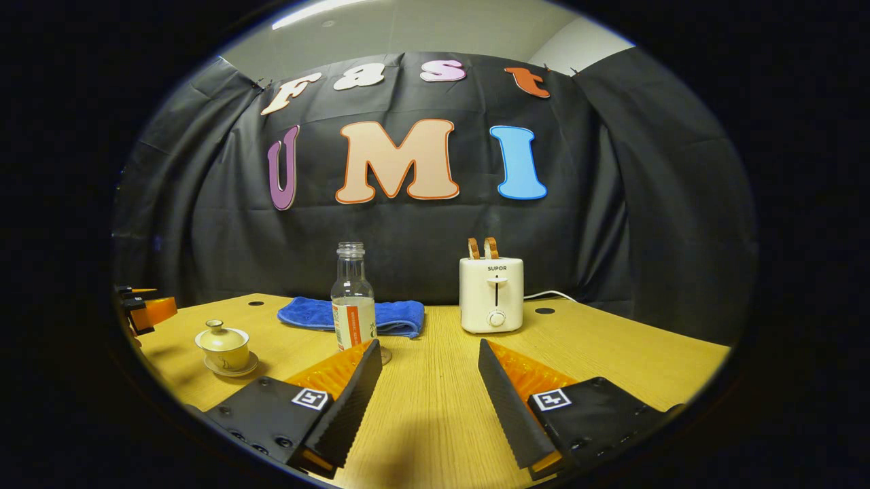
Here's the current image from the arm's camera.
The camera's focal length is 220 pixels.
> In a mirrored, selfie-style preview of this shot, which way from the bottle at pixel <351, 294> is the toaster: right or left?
left
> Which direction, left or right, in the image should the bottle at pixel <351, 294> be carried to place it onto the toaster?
right
